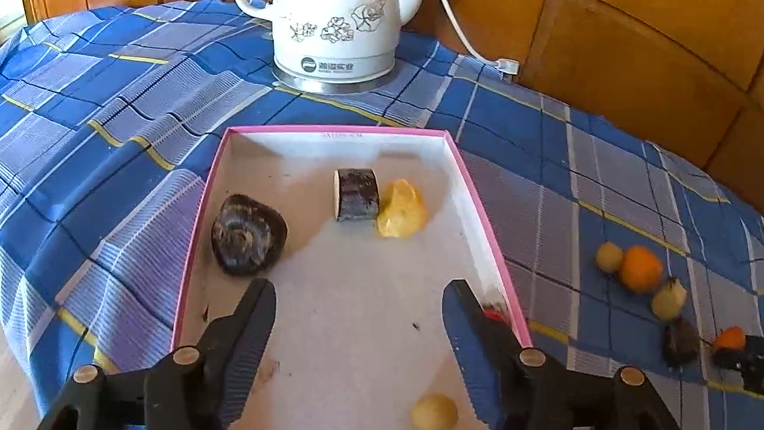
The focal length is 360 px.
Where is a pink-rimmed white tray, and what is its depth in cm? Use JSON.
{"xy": [450, 212], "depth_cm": 27.2}
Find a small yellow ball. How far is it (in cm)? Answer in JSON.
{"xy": [434, 413], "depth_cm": 14.9}
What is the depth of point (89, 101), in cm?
36.0
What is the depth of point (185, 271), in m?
0.184
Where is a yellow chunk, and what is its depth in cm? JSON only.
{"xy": [402, 209], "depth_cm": 23.6}
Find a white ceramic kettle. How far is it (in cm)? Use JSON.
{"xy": [336, 17], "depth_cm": 33.0}
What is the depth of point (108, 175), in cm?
24.8
